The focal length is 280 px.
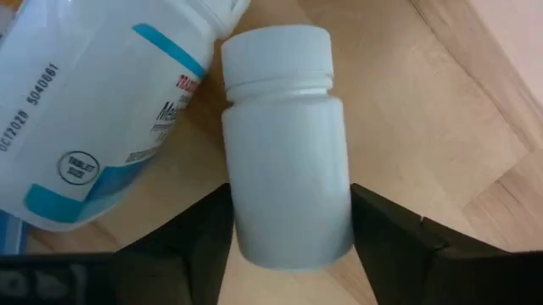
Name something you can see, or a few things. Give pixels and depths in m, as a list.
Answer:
- white bottle (287,145): 0.081 m

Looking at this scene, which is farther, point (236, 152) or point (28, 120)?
point (236, 152)

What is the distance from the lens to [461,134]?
0.399ft

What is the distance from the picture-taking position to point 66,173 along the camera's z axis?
0.218 ft

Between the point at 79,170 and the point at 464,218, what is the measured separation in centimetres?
15.1

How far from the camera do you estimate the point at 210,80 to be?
0.367ft

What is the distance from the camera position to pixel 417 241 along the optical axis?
64mm

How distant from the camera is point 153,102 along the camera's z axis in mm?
70

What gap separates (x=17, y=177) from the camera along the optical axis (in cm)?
6.4

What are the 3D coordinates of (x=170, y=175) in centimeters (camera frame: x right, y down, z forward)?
(-4.2, 1.0, 11.5)

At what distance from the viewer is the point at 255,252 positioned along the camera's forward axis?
8.9 centimetres

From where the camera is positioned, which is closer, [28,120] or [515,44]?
[28,120]

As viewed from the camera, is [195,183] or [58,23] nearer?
[58,23]

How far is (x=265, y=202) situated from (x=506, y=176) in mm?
117

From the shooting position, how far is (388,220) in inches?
2.99

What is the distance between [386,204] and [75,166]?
0.086 metres

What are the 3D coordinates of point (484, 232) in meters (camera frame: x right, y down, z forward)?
(0.100, 0.038, 0.128)

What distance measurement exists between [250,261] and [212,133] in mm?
53
